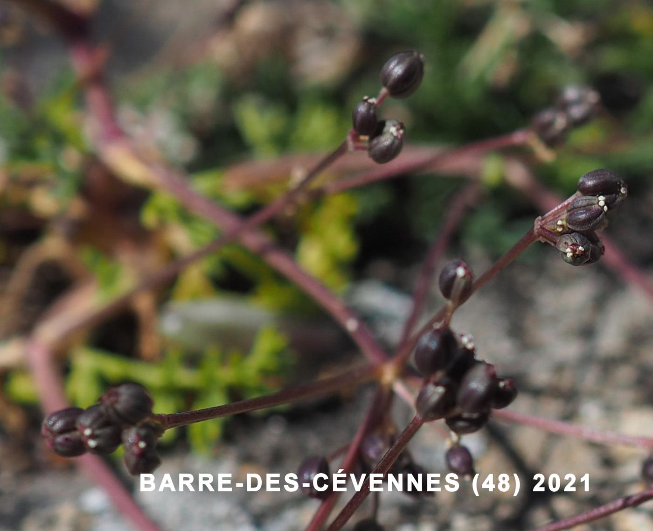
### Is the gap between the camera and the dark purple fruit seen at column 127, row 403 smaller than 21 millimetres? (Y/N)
N

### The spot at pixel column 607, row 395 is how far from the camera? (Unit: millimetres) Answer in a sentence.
The distance between the lens and the spot at pixel column 607, row 395 is 77 millimetres.

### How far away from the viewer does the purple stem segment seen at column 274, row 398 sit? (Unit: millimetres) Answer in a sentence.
In camera coordinates, the purple stem segment seen at column 274, row 398 has a depth of 57 millimetres.

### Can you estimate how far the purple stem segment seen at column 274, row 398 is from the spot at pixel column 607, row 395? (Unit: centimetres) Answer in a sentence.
Measured point to point, the spot at pixel column 607, row 395 and the purple stem segment seen at column 274, row 398 are 2.9 centimetres apart.

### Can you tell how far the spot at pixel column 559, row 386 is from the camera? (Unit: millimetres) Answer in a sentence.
In this image, the depth of the spot at pixel column 559, row 386 is roughly 78 millimetres.

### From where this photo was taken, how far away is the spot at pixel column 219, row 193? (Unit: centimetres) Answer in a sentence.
From the lens, the spot at pixel column 219, row 193 is about 8.5 centimetres away.

